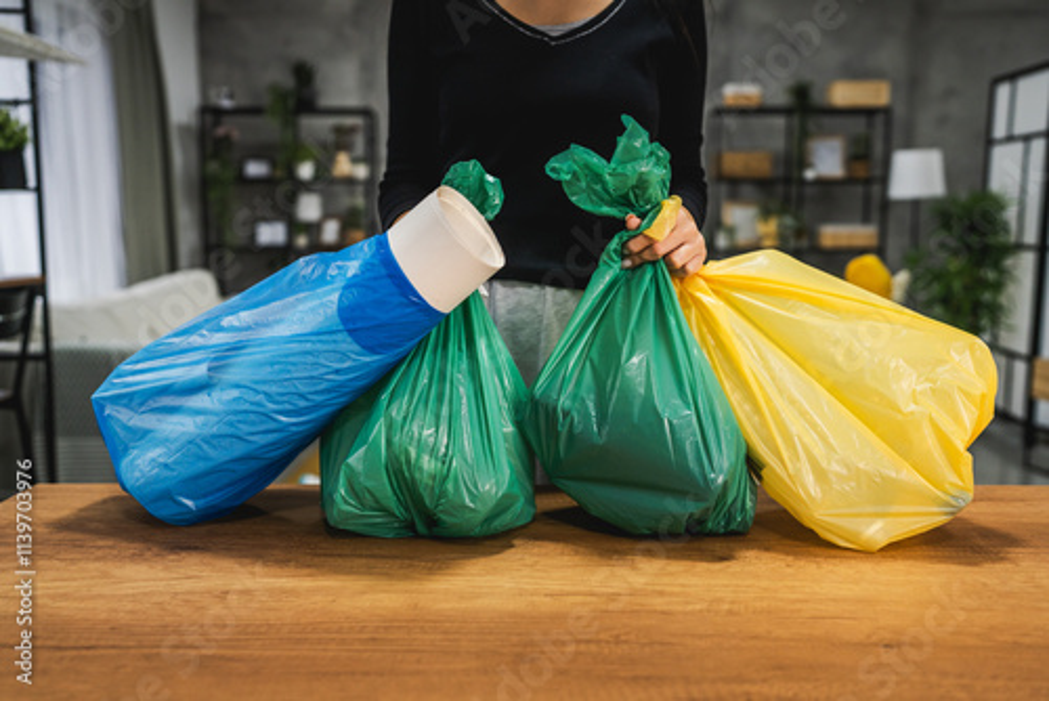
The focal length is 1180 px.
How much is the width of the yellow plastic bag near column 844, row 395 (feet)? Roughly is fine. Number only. 1
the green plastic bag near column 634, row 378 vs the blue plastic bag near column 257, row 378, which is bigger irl green plastic bag
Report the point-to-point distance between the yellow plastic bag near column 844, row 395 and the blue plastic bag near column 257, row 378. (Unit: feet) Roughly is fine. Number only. 2
